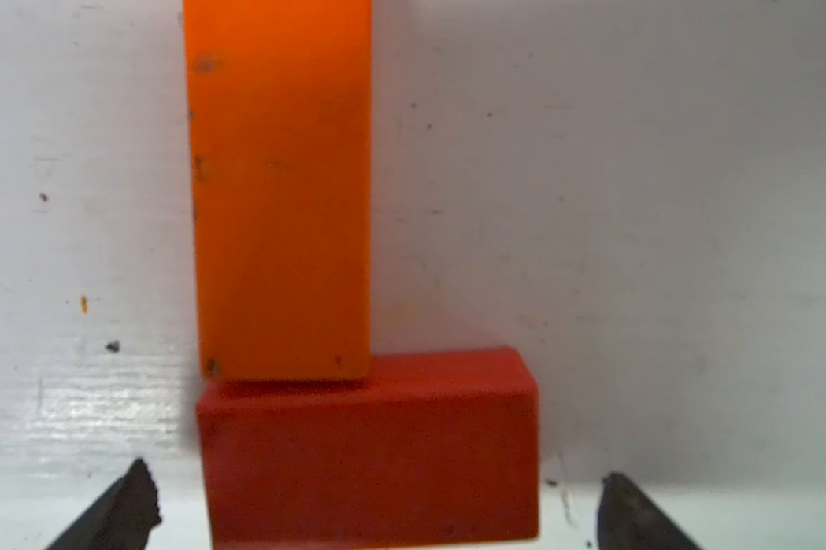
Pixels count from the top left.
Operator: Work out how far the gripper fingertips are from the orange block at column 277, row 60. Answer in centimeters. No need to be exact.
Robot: 7 centimeters
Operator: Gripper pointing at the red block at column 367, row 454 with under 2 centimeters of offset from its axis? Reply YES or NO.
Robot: YES
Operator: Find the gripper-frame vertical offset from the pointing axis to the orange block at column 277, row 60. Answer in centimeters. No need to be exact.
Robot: 7 centimeters up
